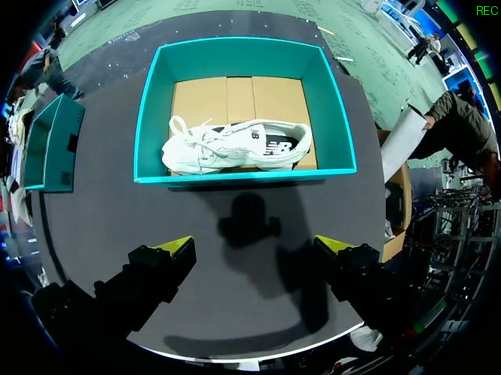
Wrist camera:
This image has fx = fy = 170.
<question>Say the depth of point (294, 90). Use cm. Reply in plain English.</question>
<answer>Point (294, 90) has a depth from the camera of 39.6 cm.</answer>
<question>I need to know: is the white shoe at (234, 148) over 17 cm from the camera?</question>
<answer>Yes.</answer>
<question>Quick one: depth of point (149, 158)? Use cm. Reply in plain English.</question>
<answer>From the viewpoint of this photo, point (149, 158) is 25.2 cm away.</answer>
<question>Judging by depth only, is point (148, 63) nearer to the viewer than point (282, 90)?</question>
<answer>No.</answer>
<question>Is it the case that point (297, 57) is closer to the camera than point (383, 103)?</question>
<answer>Yes.</answer>
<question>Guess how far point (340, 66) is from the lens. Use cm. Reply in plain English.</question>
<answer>Point (340, 66) lies at roughly 137.1 cm from the camera.</answer>
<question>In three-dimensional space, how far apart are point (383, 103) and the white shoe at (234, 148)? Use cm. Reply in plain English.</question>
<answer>A string stretched from point (383, 103) to the white shoe at (234, 148) would measure 215.7 cm.</answer>
